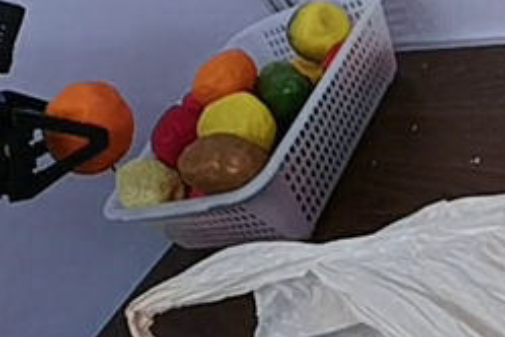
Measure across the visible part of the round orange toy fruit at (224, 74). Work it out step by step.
True span ≈ 6.8 cm
Edge pixels: (193, 86), (254, 64)
Span in the image = √((254 - 193)² + (86 - 64)²) = 65 px
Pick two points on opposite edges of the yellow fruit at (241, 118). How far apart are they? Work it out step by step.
True span ≈ 7.4 cm
Edge pixels: (203, 110), (276, 126)
Span in the image = √((276 - 203)² + (126 - 110)²) = 75 px
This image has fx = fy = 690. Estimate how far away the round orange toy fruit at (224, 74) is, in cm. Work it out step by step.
Depth = focal length × true span / span in the image = 690 × 6.8 / 65 = 72.2 cm
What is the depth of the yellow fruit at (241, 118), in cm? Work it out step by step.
Depth = focal length × true span / span in the image = 690 × 7.4 / 75 = 68.1 cm
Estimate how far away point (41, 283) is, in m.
0.803
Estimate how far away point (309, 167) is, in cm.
64.4
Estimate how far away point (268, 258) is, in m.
0.355
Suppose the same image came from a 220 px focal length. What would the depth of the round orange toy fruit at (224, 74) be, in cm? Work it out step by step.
Depth = focal length × true span / span in the image = 220 × 6.8 / 65 = 23.0 cm
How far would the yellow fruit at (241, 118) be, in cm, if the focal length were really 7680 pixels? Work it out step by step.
Depth = focal length × true span / span in the image = 7680 × 7.4 / 75 = 757.8 cm
